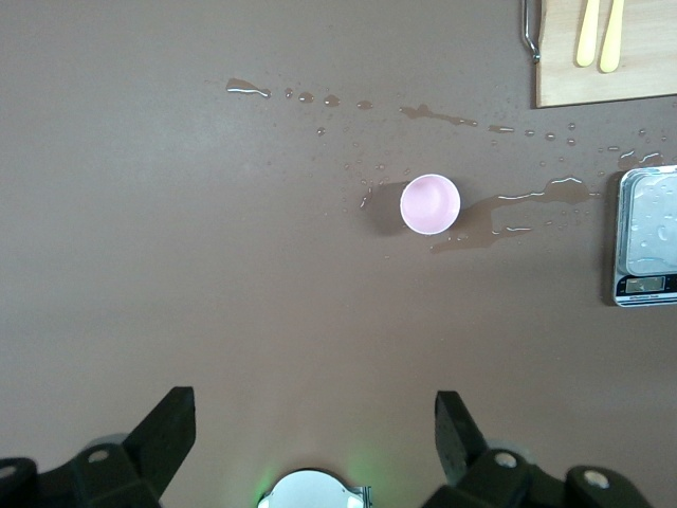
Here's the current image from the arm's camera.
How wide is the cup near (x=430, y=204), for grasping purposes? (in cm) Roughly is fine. 8
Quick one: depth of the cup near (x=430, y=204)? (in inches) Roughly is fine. 23
